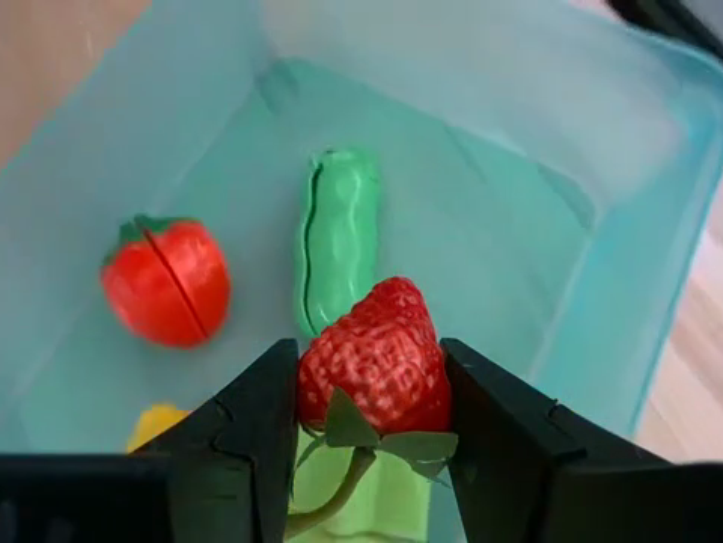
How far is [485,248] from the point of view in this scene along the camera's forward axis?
20.6 cm

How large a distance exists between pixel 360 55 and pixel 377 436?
0.620ft

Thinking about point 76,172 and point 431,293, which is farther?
point 431,293

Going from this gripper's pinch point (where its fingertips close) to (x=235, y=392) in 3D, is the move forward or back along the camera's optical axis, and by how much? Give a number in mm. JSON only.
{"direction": "back", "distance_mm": 35}

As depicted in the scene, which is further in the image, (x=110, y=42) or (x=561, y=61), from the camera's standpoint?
(x=110, y=42)

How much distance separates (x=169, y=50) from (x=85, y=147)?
4.7 cm

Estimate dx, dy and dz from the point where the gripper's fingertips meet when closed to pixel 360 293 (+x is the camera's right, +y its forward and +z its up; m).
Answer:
(-0.002, 0.061, 0.013)

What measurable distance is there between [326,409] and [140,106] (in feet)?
0.463

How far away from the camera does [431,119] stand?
0.226 meters

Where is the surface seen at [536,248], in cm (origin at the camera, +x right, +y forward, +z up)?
(7.2, 20.8, 1.0)

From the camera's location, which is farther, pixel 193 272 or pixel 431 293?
pixel 431 293

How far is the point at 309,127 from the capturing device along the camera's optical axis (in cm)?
22.1

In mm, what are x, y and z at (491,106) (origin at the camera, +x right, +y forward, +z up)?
(56, 216, 71)

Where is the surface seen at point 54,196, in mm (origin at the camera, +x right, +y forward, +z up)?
(-102, 154, 25)

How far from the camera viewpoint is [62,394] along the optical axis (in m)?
0.173

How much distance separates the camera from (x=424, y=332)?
0.096 meters

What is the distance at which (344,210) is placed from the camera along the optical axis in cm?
17.6

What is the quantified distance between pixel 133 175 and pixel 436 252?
124 mm

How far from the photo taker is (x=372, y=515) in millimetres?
139

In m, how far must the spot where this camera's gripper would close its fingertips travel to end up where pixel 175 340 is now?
0.083

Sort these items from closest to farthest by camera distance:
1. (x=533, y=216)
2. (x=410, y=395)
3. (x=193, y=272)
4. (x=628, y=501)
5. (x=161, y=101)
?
(x=628, y=501) → (x=410, y=395) → (x=193, y=272) → (x=161, y=101) → (x=533, y=216)

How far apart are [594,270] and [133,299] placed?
178 mm

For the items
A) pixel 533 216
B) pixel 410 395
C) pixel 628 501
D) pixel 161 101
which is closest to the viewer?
pixel 628 501

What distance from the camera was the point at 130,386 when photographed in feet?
0.577

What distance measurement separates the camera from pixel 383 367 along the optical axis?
0.279 feet

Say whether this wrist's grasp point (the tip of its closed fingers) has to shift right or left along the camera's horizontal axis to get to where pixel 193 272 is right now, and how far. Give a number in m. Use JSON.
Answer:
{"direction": "left", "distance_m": 0.056}

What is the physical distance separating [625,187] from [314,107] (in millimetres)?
139
